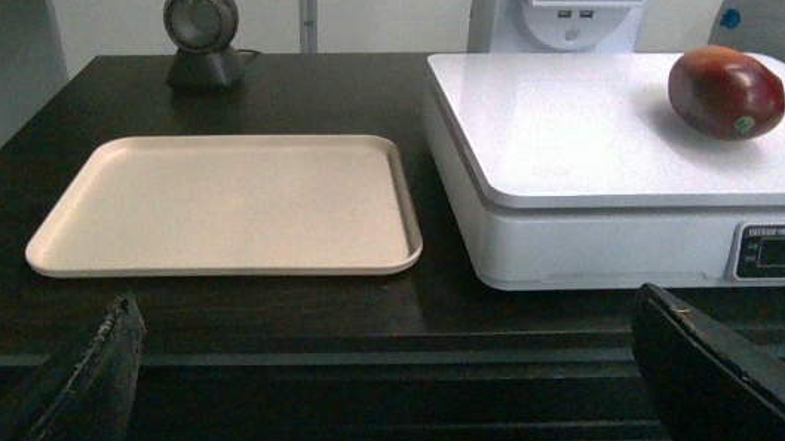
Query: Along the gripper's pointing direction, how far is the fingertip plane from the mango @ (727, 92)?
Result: 29.9cm.
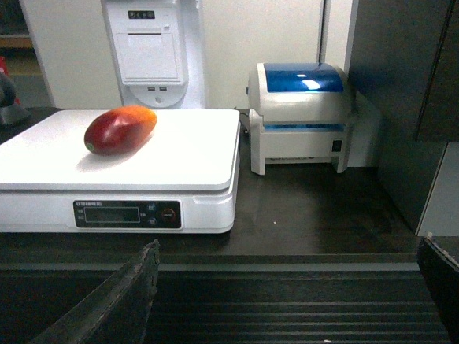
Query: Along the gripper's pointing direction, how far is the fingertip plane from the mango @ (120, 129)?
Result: 30.2cm.
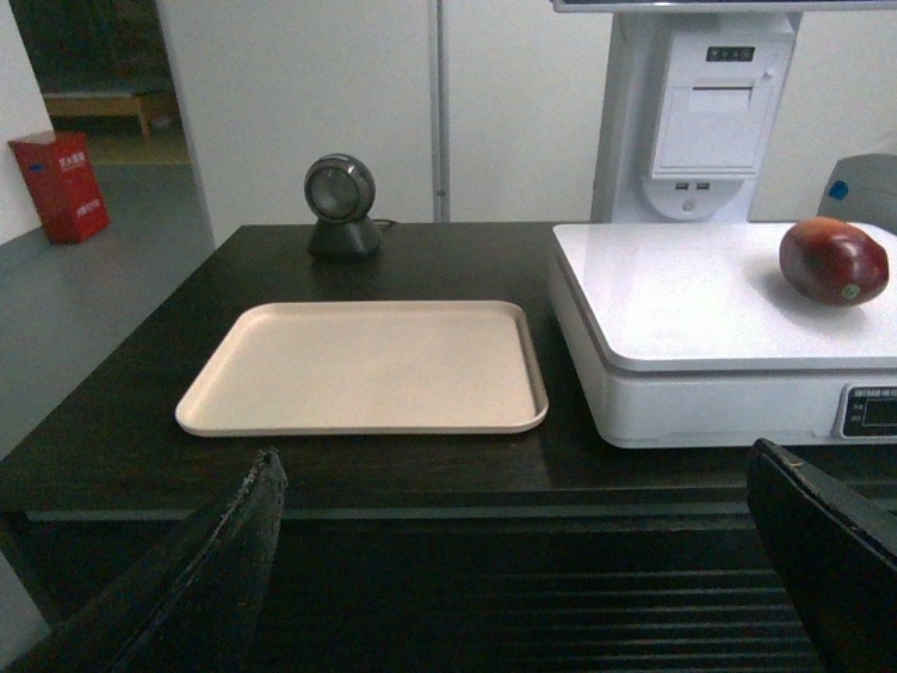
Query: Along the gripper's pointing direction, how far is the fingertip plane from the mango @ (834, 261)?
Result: 30.0cm.
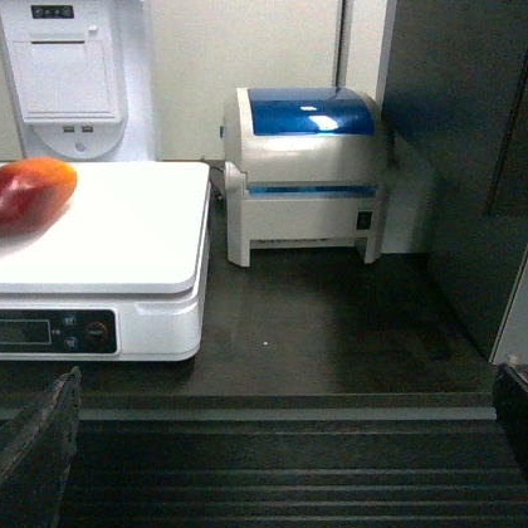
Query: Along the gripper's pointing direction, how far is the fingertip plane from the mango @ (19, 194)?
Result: 30.3cm.
